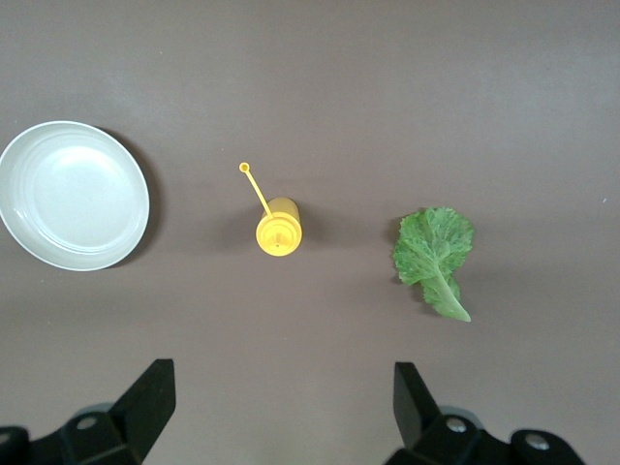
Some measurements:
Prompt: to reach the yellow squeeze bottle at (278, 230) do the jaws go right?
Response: No.

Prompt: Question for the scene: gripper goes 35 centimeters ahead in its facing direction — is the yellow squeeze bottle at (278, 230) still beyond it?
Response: No.

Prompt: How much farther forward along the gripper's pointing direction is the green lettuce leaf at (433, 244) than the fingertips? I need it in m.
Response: Estimated 0.362 meters.

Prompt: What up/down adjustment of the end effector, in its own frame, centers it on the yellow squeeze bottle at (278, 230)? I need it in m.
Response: It's 0.038 meters up.

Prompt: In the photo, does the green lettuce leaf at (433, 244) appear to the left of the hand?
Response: No.

